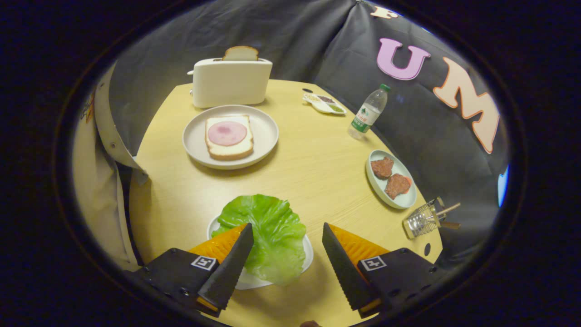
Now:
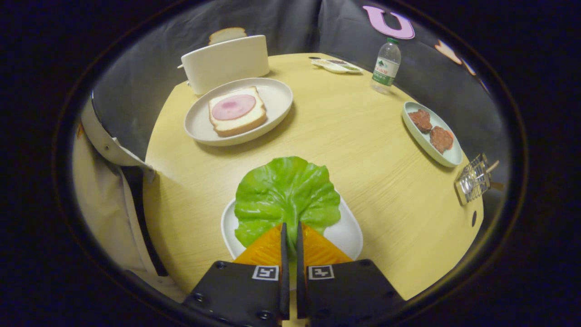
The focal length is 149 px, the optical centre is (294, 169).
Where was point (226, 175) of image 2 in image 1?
[213, 192]
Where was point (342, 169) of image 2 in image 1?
[303, 203]
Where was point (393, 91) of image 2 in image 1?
[368, 136]
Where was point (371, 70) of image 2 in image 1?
[355, 111]
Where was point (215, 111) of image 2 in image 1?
[211, 132]
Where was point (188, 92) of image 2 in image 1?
[187, 99]
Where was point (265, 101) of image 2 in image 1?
[254, 134]
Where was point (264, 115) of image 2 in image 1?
[251, 149]
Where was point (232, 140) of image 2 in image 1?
[221, 166]
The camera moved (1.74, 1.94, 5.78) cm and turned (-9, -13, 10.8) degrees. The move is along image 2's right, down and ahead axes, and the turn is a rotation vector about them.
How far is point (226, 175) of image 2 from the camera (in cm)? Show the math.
Match in image 1: (213, 192)
Lens distortion: too large to triangulate
Estimated depth ≈ 18.3 cm
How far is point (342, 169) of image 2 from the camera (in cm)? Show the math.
Match in image 1: (303, 203)
Lens distortion: too large to triangulate
Estimated depth ≈ 18.9 cm
